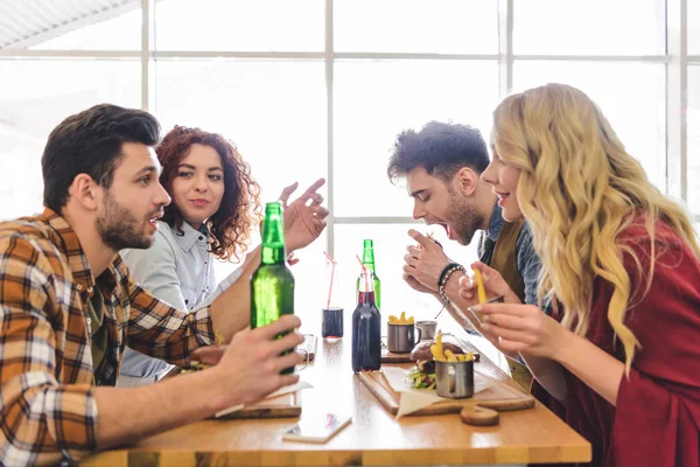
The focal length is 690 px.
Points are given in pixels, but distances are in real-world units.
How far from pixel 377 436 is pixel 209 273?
1.63 metres

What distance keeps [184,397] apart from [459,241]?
164 centimetres

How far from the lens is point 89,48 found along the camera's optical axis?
3.86 meters

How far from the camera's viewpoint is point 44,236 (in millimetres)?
1325

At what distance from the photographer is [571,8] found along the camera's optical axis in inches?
161

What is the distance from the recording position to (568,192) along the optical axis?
1.48 m

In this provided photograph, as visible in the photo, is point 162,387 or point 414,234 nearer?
point 162,387

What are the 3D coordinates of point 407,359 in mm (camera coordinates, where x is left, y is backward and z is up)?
(-152, -1826, -330)

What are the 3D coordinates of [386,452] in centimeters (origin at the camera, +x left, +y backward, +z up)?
(-6, -108, -34)

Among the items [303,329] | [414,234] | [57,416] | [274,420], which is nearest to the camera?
[57,416]

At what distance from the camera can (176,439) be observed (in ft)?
3.76

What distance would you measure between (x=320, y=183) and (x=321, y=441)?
1108 millimetres

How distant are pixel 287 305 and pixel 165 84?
296cm

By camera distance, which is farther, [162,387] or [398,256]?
[398,256]

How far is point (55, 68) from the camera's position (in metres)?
3.88

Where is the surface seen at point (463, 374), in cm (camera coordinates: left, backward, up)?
(-22, -135, -27)

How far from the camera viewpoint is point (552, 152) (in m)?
1.51

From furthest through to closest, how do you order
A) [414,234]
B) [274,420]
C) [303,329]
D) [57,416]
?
[303,329]
[414,234]
[274,420]
[57,416]

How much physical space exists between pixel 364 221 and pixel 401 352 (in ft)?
6.82

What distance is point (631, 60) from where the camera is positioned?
407 centimetres

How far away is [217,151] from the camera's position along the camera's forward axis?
104 inches

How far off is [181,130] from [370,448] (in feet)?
6.05
